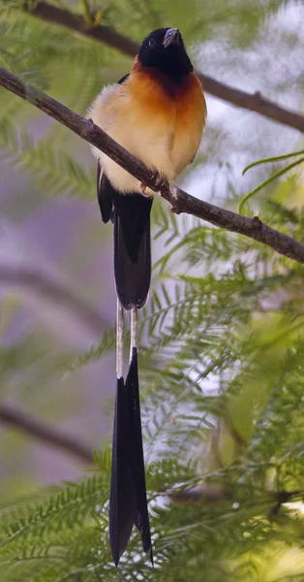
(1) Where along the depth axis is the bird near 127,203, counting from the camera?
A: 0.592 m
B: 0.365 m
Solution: A
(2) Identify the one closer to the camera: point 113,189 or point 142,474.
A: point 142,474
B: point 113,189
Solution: A
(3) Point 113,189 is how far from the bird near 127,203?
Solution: 0.011 m
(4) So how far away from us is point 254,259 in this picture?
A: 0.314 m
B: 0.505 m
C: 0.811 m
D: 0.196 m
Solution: B
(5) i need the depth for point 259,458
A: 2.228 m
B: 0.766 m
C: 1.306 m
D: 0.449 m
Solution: D
